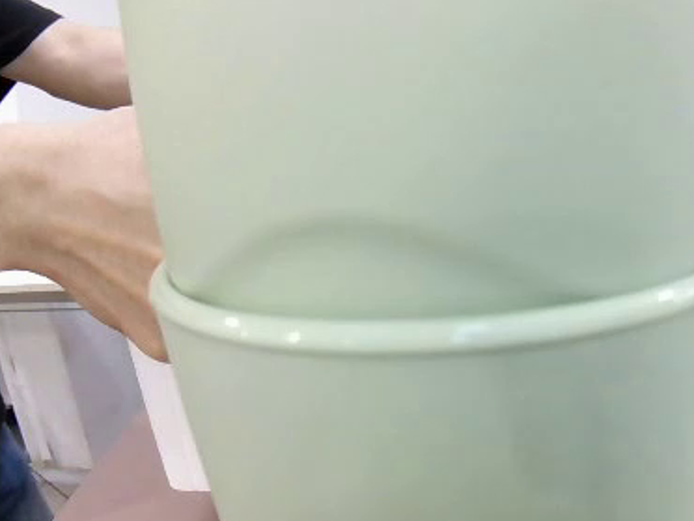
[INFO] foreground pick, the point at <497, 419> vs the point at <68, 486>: The point at <497, 419>.
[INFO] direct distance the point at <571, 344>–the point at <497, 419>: 0.01 m.
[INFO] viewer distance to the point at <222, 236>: 0.06 m.
